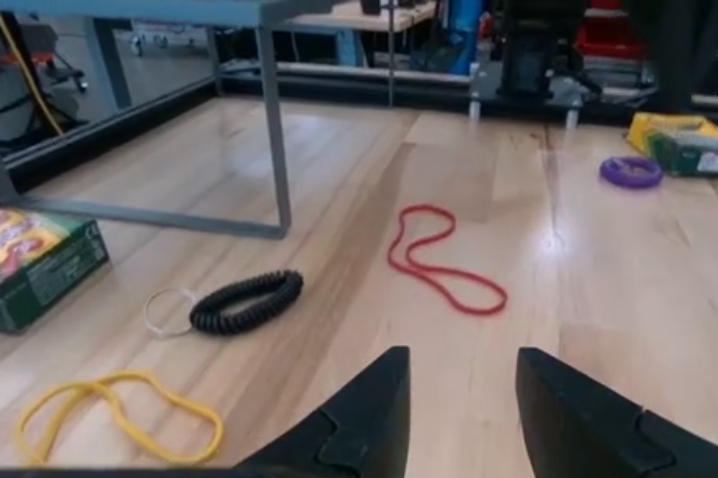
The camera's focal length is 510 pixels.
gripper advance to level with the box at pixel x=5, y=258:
14 centimetres
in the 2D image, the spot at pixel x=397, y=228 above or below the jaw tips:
above
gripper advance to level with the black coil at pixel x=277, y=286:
16 centimetres
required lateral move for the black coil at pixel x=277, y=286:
left
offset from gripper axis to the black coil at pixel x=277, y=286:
left 9 centimetres, then down 4 centimetres
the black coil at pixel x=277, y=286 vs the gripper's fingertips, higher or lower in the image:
higher
